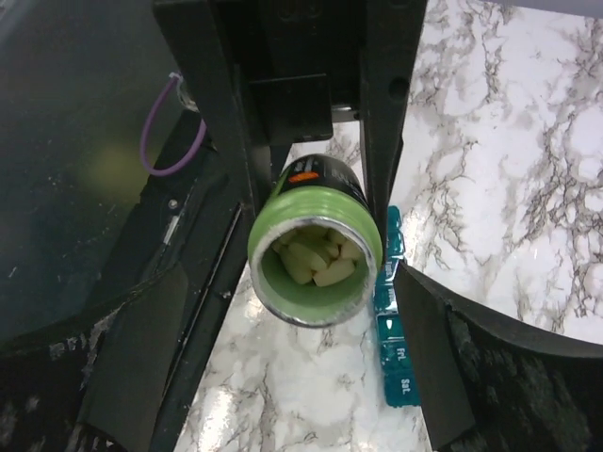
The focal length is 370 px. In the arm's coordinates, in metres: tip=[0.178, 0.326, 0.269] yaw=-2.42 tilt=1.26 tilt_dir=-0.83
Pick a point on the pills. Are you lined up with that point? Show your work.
Pills: at (315, 262)
Where the gripper would land, going straight down: (289, 277)
Offset right in the image ≈ 0.010 m
Offset up in the image ≈ 0.004 m
Image right, in the arm's axes = (cos(yaw), sin(yaw)) = (cos(-2.42), sin(-2.42)) = (-0.751, -0.661)
Image up, in the arm's axes = (-sin(yaw), cos(yaw)) = (0.661, -0.751)
Move = offset right * image right + offset up * image up = 0.010 * (-0.751, -0.661) + 0.004 * (0.661, -0.751) = (-0.005, -0.010) m
Goal = tip + move = (0.178, 0.326) + (-0.005, -0.010) = (0.173, 0.316) m
Length of the move = sqrt((-0.005)^2 + (-0.010)^2) = 0.011 m
Lined up (within 0.02 m)? 0.011 < 0.02, so yes
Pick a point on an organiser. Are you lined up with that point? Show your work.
Organiser: at (394, 330)
Where the gripper would land, going straight down: (289, 277)
Offset right in the image ≈ 0.084 m
Offset up in the image ≈ 0.005 m (measured in the arm's xy plane; from this camera angle, the point appears below the landing spot)
Image right, in the arm's axes = (cos(yaw), sin(yaw)) = (cos(-2.42), sin(-2.42)) = (-0.751, -0.661)
Image up, in the arm's axes = (-sin(yaw), cos(yaw)) = (0.661, -0.751)
Move = offset right * image right + offset up * image up = 0.084 * (-0.751, -0.661) + 0.005 * (0.661, -0.751) = (-0.060, -0.059) m
Goal = tip + move = (0.178, 0.326) + (-0.060, -0.059) = (0.118, 0.267) m
Length of the move = sqrt((-0.060)^2 + (-0.059)^2) = 0.084 m
Lined up (within 0.02 m)? 0.084 >= 0.02, so no
